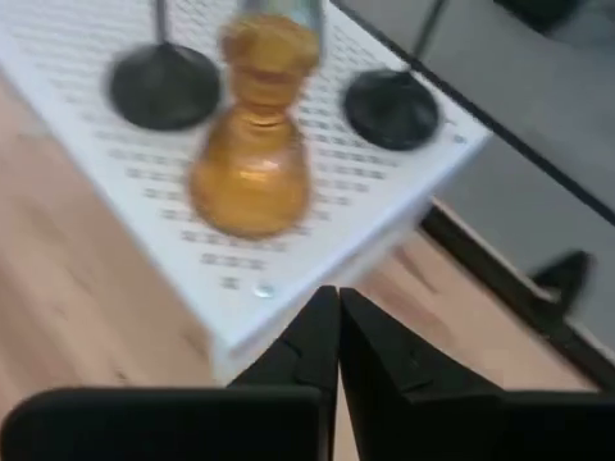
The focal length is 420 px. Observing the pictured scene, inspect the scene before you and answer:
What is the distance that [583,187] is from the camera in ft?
5.482

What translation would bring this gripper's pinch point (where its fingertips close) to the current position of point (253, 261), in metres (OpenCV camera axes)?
(-0.035, -0.004, 0.097)

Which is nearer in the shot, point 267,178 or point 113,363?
point 267,178

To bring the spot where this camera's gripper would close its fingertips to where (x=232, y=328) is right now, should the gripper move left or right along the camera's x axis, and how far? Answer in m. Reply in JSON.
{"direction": "left", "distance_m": 0.043}

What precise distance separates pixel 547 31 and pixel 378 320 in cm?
262.1

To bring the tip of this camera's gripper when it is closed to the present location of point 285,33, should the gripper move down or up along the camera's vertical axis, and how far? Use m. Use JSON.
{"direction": "up", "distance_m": 0.093}

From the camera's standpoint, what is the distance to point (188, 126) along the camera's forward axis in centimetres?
23.6

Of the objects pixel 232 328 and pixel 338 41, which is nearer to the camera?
pixel 232 328

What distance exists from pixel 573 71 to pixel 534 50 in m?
0.211

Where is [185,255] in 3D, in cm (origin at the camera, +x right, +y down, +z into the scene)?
(-5.9, 1.2, 20.0)

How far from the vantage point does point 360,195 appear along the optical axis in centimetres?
24.0

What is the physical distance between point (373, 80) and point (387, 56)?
4.6cm

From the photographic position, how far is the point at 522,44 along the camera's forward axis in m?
2.064

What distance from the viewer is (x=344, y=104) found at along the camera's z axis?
26.8 cm

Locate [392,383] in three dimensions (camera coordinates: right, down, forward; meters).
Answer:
(0.013, 0.023, 0.061)

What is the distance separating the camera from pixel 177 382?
12.27 inches

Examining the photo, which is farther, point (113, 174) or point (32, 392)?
point (32, 392)

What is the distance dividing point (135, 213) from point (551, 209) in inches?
67.55

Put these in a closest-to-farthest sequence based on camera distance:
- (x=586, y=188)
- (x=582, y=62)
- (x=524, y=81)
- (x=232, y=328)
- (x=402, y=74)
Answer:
(x=232, y=328) < (x=402, y=74) < (x=586, y=188) < (x=524, y=81) < (x=582, y=62)

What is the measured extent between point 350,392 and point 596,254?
1.790m

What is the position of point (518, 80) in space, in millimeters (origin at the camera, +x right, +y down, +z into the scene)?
(965, -689, 1916)

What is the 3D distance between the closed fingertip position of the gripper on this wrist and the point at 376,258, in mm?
296

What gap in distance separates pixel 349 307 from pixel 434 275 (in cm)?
33.7

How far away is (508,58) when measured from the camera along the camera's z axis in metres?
1.980

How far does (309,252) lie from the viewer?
0.705 ft

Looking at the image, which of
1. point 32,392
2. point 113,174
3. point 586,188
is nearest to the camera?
point 113,174

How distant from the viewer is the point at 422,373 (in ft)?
0.205
